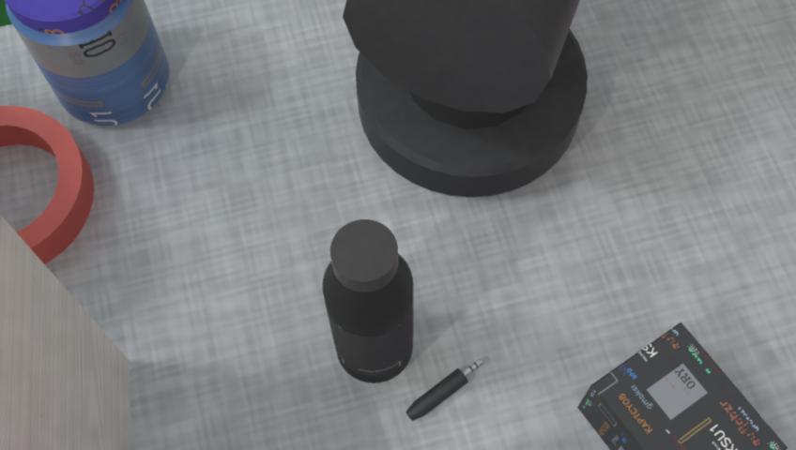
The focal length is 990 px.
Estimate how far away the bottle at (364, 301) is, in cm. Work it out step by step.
Physical span ≈ 4.2 cm
Endpoints: (325, 303), (413, 299)
Span in pixels = √((413 - 325)² + (303 - 299)²) = 88 px
Distance from the camera = focal length · physical span / span in pixels = 990 · 4.2 / 88 = 47.2 cm
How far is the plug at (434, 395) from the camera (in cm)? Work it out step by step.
Physical span ≈ 5.2 cm
Endpoints: (408, 416), (482, 360)
Span in pixels = √((482 - 408)² + (416 - 360)²) = 93 px
Distance from the camera = focal length · physical span / span in pixels = 990 · 5.2 / 93 = 55.4 cm
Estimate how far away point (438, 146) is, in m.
0.574
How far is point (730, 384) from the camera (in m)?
0.501
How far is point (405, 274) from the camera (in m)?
0.463
